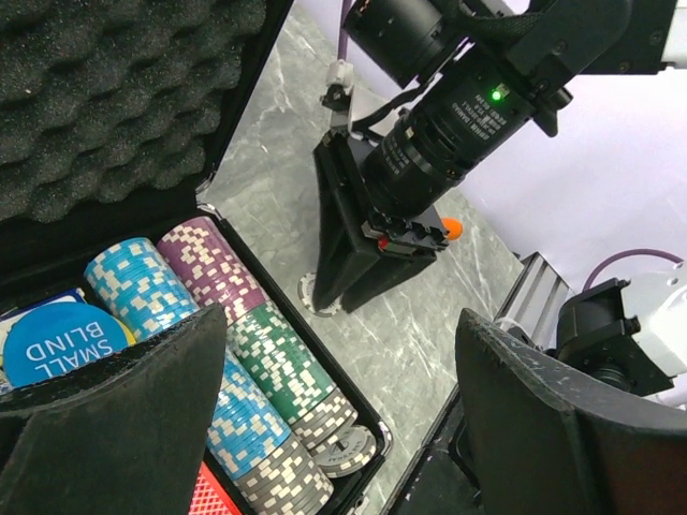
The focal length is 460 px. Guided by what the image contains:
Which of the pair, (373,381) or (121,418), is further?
(373,381)

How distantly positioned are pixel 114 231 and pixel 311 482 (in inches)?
6.82

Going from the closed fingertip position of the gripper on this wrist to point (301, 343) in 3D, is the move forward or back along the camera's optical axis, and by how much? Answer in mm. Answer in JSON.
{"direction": "forward", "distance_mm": 135}

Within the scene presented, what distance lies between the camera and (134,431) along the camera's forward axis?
0.285 feet

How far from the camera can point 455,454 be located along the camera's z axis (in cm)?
36.1

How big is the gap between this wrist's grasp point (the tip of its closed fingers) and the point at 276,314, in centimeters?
14.0

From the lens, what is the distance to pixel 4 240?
223 mm

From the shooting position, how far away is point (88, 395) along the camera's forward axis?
7.7cm

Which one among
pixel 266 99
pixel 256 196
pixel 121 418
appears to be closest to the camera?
pixel 121 418

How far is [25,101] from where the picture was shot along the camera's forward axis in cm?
18.8

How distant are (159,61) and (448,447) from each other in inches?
13.00

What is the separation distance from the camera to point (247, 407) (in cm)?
24.0

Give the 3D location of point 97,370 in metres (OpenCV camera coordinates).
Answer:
(-0.048, 0.022, 0.091)

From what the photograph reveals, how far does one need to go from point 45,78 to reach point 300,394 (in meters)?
0.193

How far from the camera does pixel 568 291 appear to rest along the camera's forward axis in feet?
2.136

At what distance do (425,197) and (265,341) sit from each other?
14.1 cm

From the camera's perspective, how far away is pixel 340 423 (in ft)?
0.875

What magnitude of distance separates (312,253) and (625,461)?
0.352 metres

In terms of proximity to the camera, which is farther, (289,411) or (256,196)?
(256,196)

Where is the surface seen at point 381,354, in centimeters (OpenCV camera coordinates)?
(3.2, 8.0, 38.1)

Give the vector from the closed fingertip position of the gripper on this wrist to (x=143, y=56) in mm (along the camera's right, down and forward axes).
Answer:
(-87, -106, 55)

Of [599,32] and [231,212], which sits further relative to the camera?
[231,212]

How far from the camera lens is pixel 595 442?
0.060 meters

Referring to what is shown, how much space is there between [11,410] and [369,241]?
255mm

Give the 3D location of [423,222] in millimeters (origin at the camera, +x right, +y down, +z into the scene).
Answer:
(57, -25, 327)

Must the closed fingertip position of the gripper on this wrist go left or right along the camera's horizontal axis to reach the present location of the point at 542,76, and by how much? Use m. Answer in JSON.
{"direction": "right", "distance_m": 0.103}

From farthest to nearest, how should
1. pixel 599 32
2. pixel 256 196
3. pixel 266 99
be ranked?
pixel 266 99 → pixel 256 196 → pixel 599 32
